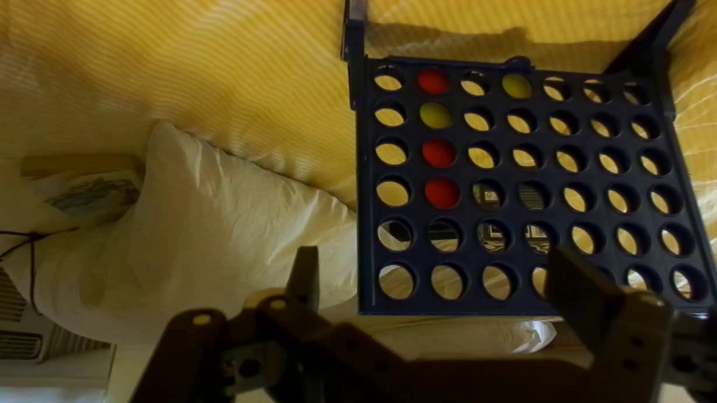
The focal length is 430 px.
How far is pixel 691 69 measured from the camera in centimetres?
32.6

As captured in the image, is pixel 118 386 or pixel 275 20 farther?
pixel 118 386

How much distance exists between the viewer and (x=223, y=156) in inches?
21.21

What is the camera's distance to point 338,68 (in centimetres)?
40.0

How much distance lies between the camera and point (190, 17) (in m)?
0.340

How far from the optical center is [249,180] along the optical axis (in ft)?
1.816

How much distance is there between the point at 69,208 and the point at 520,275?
66.3cm

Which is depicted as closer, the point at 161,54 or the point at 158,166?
the point at 161,54

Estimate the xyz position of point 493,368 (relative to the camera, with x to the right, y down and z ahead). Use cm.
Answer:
(2.9, 3.6, 9.2)

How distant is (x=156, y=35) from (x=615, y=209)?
383mm

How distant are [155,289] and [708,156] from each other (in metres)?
0.653

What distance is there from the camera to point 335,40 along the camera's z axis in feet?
1.201

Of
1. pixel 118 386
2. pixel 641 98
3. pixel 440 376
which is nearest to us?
pixel 440 376

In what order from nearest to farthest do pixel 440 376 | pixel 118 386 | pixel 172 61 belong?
pixel 440 376 → pixel 172 61 → pixel 118 386

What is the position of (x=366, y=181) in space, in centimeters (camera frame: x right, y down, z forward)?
(0.5, -1.4, 28.7)

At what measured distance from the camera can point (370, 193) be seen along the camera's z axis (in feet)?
0.934

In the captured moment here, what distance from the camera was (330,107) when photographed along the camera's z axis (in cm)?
45.8

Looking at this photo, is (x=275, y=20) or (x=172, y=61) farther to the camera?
(x=172, y=61)

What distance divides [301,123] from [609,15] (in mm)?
307

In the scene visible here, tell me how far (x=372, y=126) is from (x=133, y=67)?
0.247 m

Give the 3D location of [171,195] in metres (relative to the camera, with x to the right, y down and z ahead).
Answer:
(-0.222, -0.008, 0.505)

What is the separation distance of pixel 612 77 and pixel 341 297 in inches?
18.68

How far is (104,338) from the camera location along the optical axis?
2.179ft
